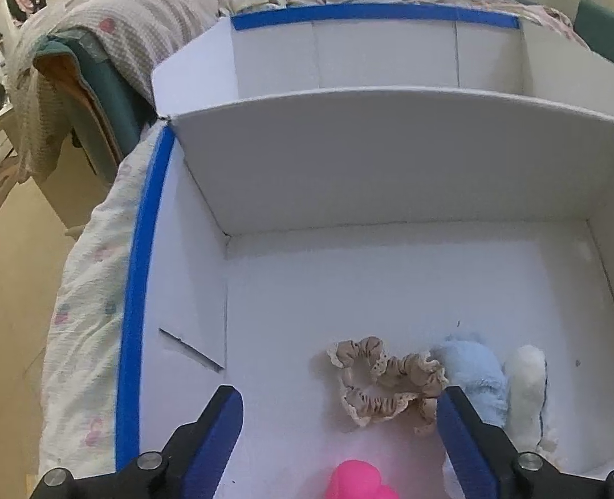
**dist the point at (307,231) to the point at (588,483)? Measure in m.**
Roughly 0.243 m.

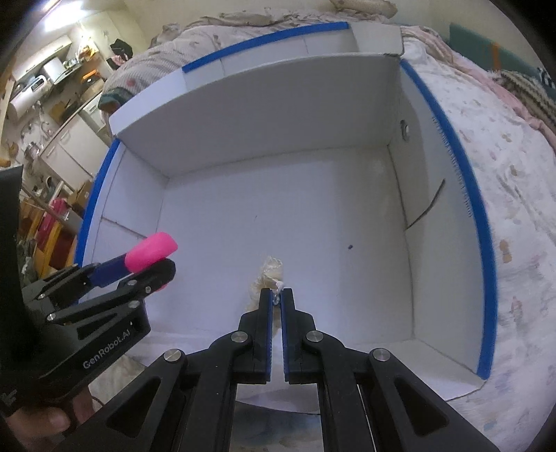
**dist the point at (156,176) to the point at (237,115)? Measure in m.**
Roughly 0.172 m.

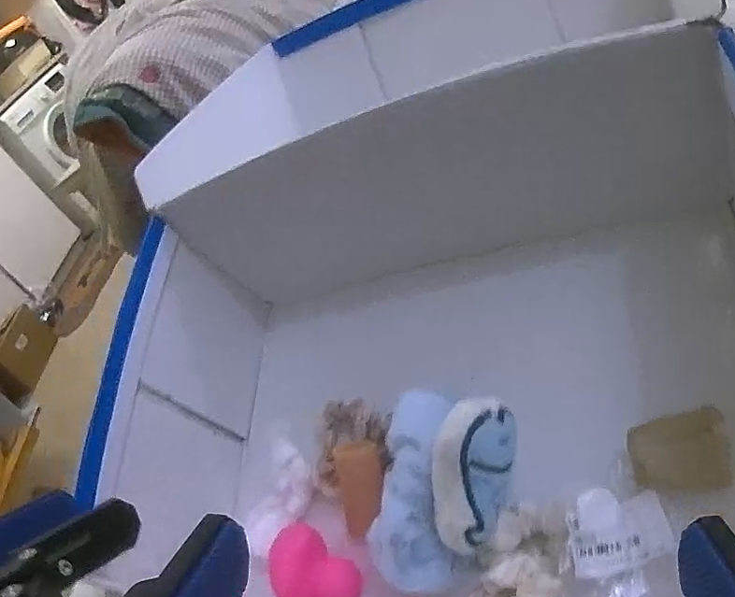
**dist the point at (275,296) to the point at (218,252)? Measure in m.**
Roughly 0.059 m.

